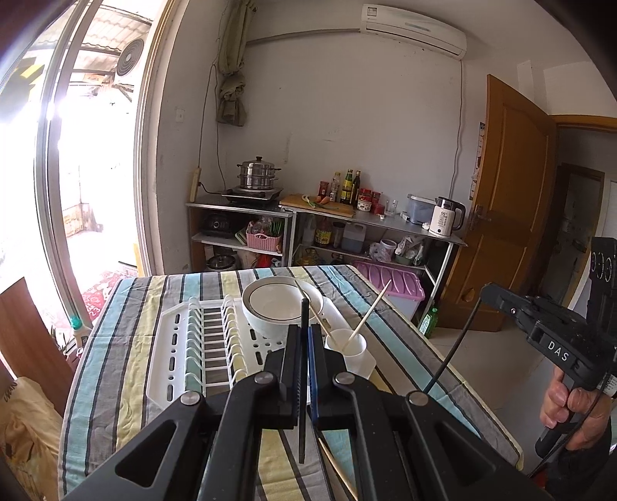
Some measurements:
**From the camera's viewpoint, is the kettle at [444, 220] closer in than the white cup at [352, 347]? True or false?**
false

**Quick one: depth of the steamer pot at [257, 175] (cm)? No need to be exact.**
~144cm

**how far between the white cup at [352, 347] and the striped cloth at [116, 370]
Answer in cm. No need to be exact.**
~43cm

